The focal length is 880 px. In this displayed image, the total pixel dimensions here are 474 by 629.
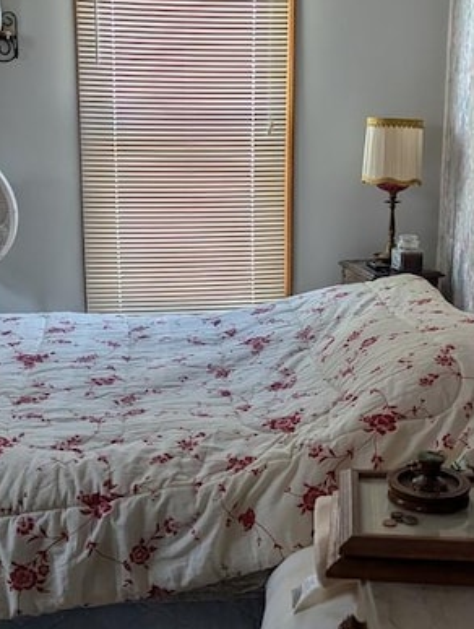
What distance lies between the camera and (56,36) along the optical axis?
3.84 meters

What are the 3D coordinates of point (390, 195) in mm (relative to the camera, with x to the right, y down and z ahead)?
(667, -514, 3777)

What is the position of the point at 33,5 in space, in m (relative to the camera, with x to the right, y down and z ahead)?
(-0.84, -1.29, 3.81)

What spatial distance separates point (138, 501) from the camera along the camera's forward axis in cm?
191

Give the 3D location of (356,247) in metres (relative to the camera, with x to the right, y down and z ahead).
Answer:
(0.55, -0.30, 4.01)

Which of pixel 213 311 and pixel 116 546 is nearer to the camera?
pixel 116 546

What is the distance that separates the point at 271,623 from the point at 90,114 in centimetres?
275

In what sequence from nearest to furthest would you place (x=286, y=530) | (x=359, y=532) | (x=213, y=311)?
(x=359, y=532) < (x=286, y=530) < (x=213, y=311)

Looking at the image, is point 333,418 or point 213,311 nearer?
point 333,418

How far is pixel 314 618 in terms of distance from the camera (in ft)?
5.14

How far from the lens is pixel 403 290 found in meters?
2.74

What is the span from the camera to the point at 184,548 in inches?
73.8

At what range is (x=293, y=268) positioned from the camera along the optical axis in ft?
13.2

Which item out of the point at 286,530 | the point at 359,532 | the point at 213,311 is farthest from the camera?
the point at 213,311

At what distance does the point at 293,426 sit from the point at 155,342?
39.1 inches

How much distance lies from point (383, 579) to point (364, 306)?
1.68 metres

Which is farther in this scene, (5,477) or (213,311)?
(213,311)

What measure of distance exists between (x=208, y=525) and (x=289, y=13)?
103 inches

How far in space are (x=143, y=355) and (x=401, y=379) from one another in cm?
108

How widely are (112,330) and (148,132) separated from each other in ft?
3.81

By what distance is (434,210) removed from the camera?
3.89 metres

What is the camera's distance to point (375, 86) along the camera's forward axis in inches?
152

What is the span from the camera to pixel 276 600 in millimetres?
1703
